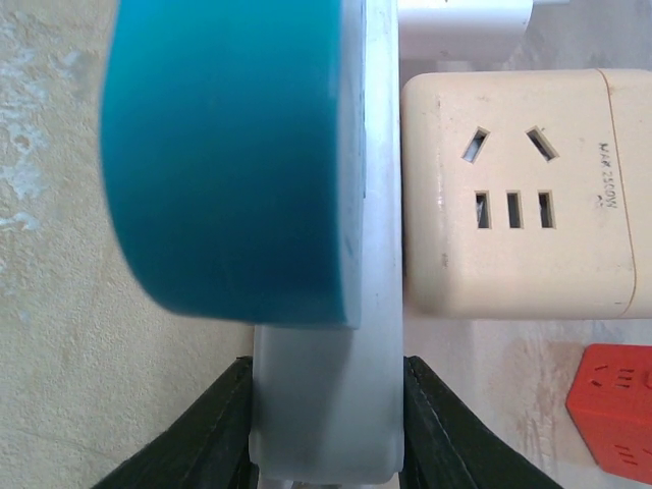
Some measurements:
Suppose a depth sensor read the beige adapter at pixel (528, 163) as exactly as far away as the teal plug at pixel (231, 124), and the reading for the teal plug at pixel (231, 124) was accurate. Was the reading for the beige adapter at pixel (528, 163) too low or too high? Too low.
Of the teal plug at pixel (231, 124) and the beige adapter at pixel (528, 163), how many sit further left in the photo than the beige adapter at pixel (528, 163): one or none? One.
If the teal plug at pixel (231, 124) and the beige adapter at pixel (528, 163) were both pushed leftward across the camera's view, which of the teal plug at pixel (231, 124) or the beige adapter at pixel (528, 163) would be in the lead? The teal plug.
